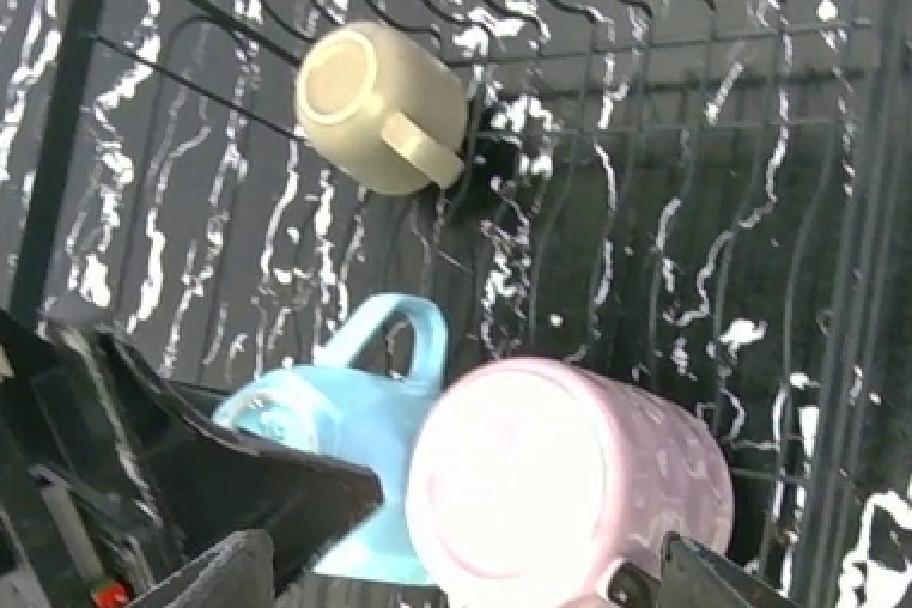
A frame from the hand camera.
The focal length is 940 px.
(1) Name the side of the mug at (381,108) where the pink cup isn't, left or right.
Solution: left
(2) With a dark bar growing down from the image's top, would the mug stay uncovered longer than the pink cup?
Solution: no
(3) Suppose the camera were aimed squarely at the pink cup. Which way, right or left, should it pan to center the mug?
Solution: left
(4) Would a line sliding down from the top of the photo reach the mug before the pink cup?
Solution: yes
